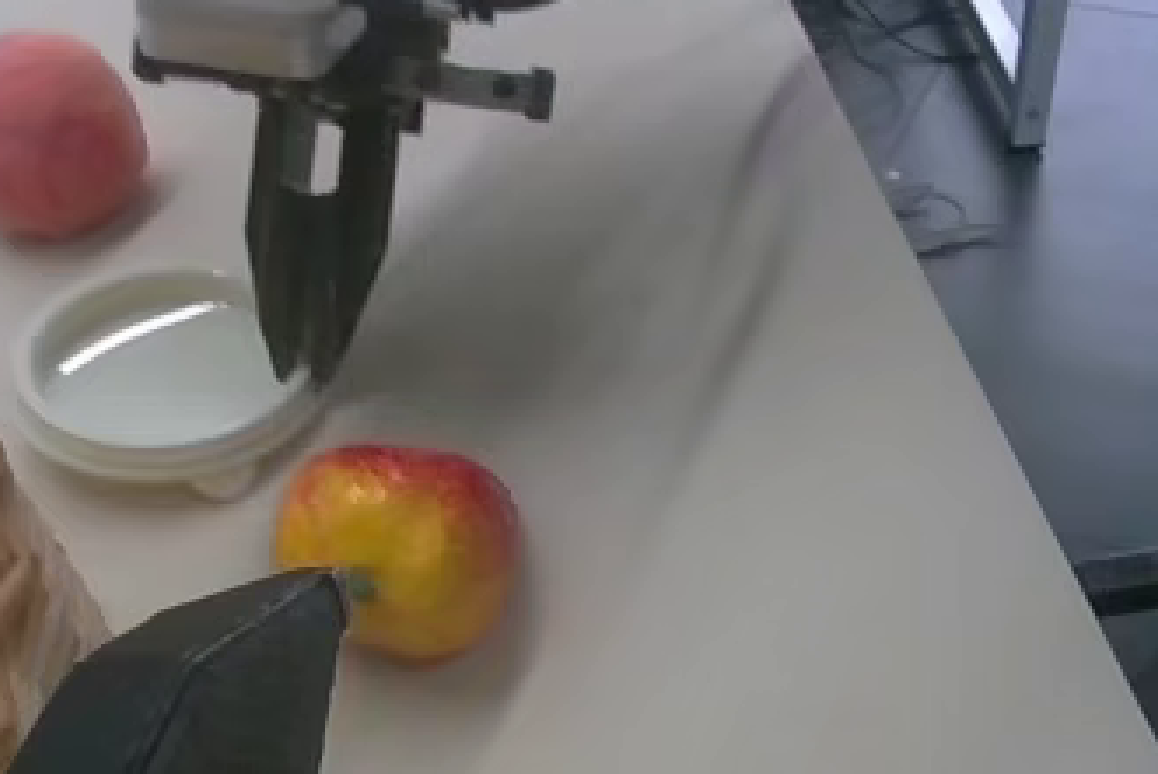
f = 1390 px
> I'm curious how wide the red-and-yellow fruit @ <418, 523> is. Roughly is fine. Write numbers in words.
Fifty-four millimetres.
> Where along the depth axis is the red-and-yellow fruit @ <418, 523>, counting from the camera? Roughly is fine. Write numbers in words.
Three hundred nine millimetres.
